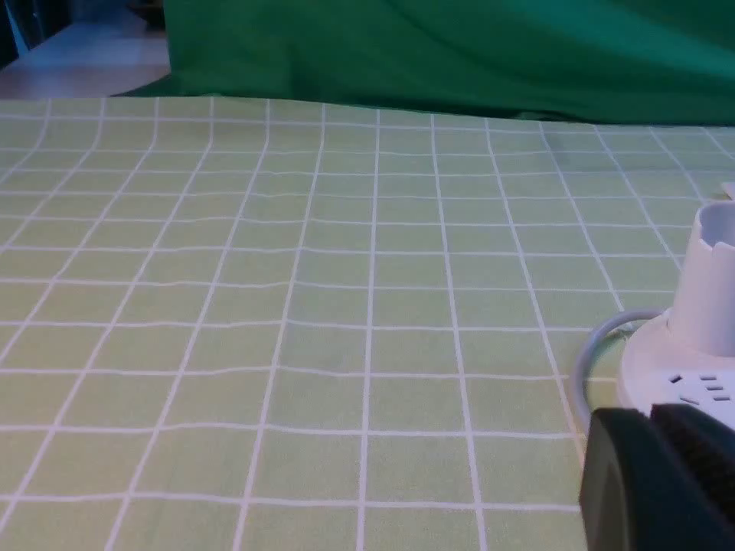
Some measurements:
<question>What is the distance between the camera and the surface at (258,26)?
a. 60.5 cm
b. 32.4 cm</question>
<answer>a.</answer>
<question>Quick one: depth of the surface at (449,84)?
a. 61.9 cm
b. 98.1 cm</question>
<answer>a.</answer>
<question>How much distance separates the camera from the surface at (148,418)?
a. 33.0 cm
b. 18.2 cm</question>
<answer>a.</answer>
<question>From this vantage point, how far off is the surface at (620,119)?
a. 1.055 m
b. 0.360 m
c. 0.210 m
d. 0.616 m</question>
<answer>d.</answer>
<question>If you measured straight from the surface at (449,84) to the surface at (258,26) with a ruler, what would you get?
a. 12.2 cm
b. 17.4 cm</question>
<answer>b.</answer>
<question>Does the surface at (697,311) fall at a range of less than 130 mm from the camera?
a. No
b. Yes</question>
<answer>a.</answer>
